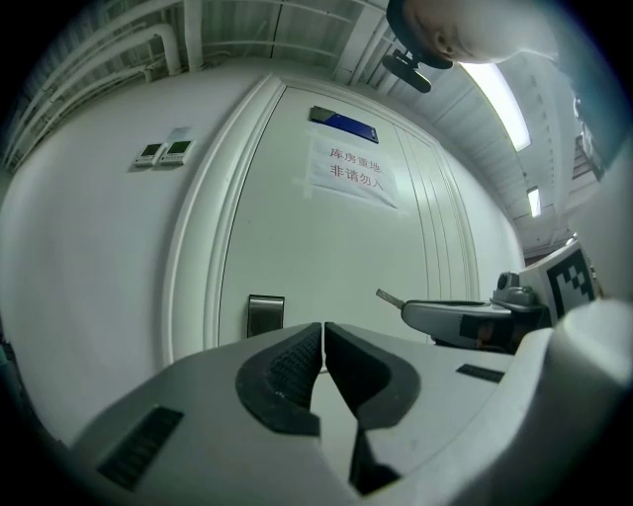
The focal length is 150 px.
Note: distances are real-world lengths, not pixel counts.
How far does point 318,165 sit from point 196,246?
0.37 meters

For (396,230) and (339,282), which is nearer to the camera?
(339,282)

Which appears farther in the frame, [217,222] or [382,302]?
[382,302]

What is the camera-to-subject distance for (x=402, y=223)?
43.1 centimetres

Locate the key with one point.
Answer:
(389,297)

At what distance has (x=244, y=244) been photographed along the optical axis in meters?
0.29

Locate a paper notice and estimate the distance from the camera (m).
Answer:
[353, 173], 0.418 m

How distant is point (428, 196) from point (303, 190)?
0.54 m

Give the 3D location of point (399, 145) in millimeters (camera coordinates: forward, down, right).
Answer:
(558, -493, 372)

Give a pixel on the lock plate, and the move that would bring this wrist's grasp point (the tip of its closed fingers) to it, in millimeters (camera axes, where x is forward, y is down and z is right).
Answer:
[264,314], offset (152, 67, -111)

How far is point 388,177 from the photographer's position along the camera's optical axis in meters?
0.47

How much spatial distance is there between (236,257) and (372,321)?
1.109 feet

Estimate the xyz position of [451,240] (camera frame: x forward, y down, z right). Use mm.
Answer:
(510, -47, 562)

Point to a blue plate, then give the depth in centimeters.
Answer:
(343,122), 47.6 centimeters

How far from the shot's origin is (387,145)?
1.719ft

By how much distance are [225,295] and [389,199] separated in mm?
513

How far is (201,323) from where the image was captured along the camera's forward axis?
8.82 inches

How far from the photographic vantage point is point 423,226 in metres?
0.46

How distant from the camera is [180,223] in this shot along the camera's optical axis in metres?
0.23

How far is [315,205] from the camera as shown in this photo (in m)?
0.36

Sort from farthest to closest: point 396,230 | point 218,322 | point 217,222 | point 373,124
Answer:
point 373,124
point 396,230
point 217,222
point 218,322
